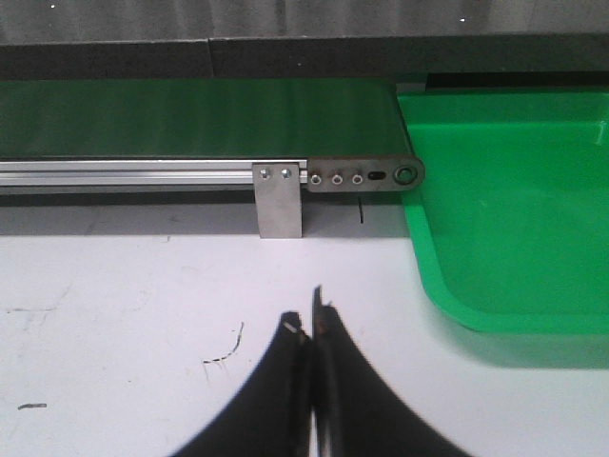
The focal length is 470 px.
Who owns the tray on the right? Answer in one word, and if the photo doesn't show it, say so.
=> Unknown
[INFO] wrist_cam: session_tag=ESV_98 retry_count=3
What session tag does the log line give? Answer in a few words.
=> The tag is ESV_98
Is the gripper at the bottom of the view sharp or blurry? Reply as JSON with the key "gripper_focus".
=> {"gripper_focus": "blurry"}
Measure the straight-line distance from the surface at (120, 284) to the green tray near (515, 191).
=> 12.9 inches
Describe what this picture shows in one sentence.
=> A dark, blurry gripper points over a scuffed white surface, with a green tray on the right and a dark green panel with a metal rail along its edge at the back.
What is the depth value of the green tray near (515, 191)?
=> 15.9 inches
